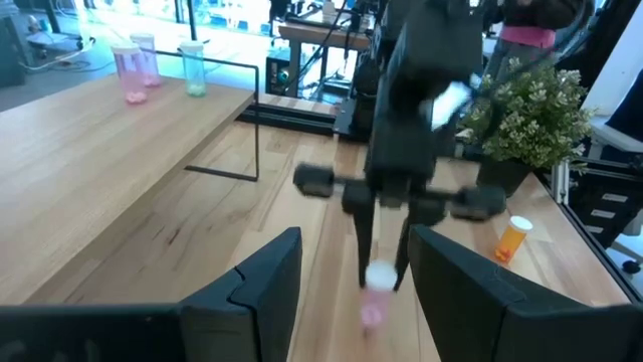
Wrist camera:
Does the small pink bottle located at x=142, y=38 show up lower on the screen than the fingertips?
No.

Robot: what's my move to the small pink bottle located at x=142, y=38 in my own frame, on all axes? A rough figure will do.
23 cm to the left, 9 cm up, 33 cm forward.

